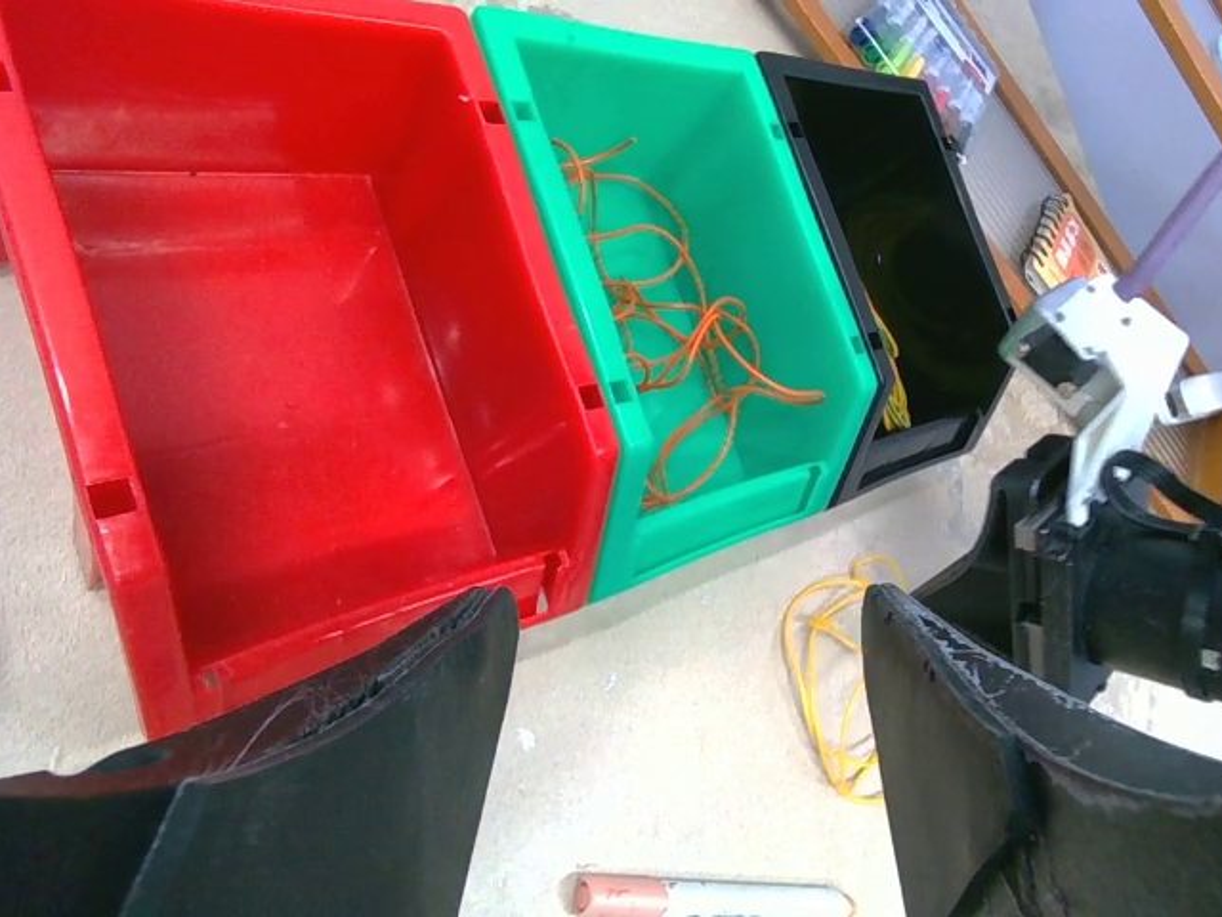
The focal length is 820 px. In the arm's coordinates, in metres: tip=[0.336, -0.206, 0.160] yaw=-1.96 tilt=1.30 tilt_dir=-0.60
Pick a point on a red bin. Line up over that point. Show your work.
Red bin: at (258, 211)
Spot straight below the gripper: (418, 692)
Offset right in the picture ≈ -0.076 m
Offset up in the picture ≈ 0.143 m
Picture right, in the arm's axes = (cos(yaw), sin(yaw)) = (cos(-1.96), sin(-1.96)) = (-0.379, -0.925)
Picture up, in the arm's axes = (-sin(yaw), cos(yaw)) = (0.925, -0.379)
Move = offset right × picture right + offset up × picture up = -0.076 × (-0.379, -0.925) + 0.143 × (0.925, -0.379) = (0.161, 0.016) m
New position = tip + move = (0.336, -0.206) + (0.161, 0.016) = (0.497, -0.190) m
Length of the move = √(0.161² + 0.016²) = 0.162 m
Lined up already (within 0.02 m)? 0.162 ≥ 0.02, so no
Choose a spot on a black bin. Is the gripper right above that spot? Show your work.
Black bin: at (860, 115)
Spot straight below the gripper: (418, 692)
Offset right in the picture ≈ 0.141 m
Offset up in the picture ≈ 0.264 m
Picture right, in the arm's axes = (cos(yaw), sin(yaw)) = (cos(-1.96), sin(-1.96)) = (-0.379, -0.925)
Picture up, in the arm's axes = (-sin(yaw), cos(yaw)) = (0.925, -0.379)
Move = offset right × picture right + offset up × picture up = 0.141 × (-0.379, -0.925) + 0.264 × (0.925, -0.379) = (0.191, -0.230) m
New position = tip + move = (0.336, -0.206) + (0.191, -0.230) = (0.527, -0.436) m
Length of the move = √(0.191² + (-0.230)²) = 0.299 m
Lined up (within 0.02 m)? 0.299 ≥ 0.02, so no
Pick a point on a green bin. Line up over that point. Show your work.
Green bin: at (600, 86)
Spot straight below the gripper: (418, 692)
Offset right in the picture ≈ 0.011 m
Offset up in the picture ≈ 0.199 m
Picture right, in the arm's axes = (cos(yaw), sin(yaw)) = (cos(-1.96), sin(-1.96)) = (-0.379, -0.925)
Picture up, in the arm's axes = (-sin(yaw), cos(yaw)) = (0.925, -0.379)
Move = offset right × picture right + offset up × picture up = 0.011 × (-0.379, -0.925) + 0.199 × (0.925, -0.379) = (0.180, -0.086) m
New position = tip + move = (0.336, -0.206) + (0.180, -0.086) = (0.516, -0.292) m
Length of the move = √(0.180² + (-0.086)²) = 0.199 m
Lined up already (within 0.02 m)? 0.199 ≥ 0.02, so no
